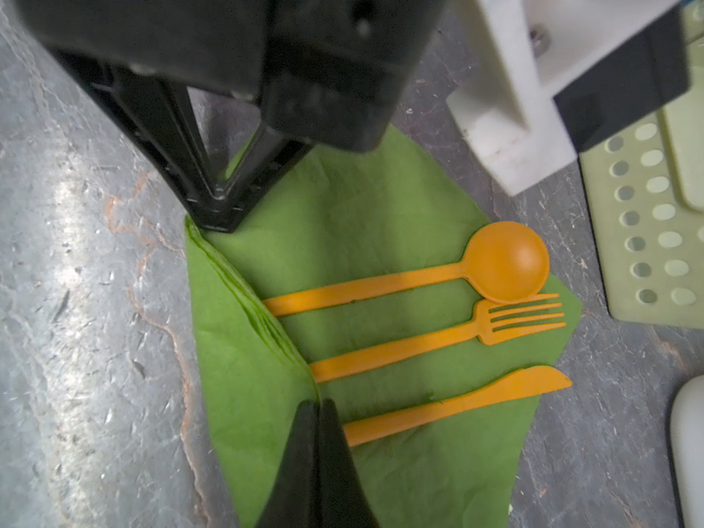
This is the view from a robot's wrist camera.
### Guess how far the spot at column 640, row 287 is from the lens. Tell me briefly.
Measured from the camera, the spot at column 640, row 287 is 0.205 m away.

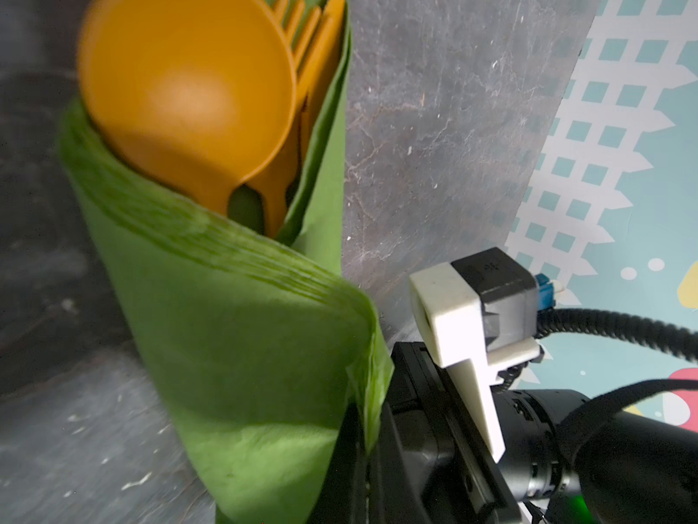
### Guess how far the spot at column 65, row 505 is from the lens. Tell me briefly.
Measured from the camera, the spot at column 65, row 505 is 0.092 m away.

